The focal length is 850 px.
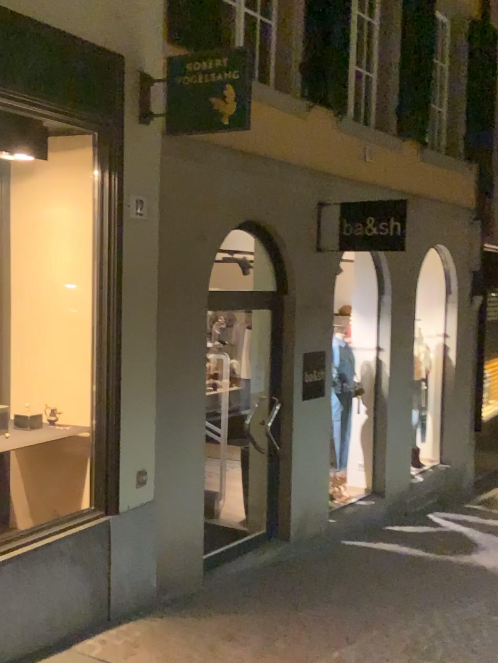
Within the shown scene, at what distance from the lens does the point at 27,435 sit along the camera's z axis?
4.68 meters

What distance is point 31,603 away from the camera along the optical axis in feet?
14.5

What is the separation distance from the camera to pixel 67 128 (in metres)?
4.62

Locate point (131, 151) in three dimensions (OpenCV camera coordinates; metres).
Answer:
(-0.68, -1.05, 4.93)

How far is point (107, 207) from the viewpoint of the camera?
497 centimetres

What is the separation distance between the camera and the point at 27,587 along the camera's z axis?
173 inches

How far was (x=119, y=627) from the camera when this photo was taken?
16.1 feet

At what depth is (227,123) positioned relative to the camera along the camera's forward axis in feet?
16.1

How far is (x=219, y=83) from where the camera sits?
4.84 metres

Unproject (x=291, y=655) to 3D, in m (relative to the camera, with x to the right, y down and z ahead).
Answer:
(0.23, 1.76, 4.63)

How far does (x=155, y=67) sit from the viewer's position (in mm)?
4978
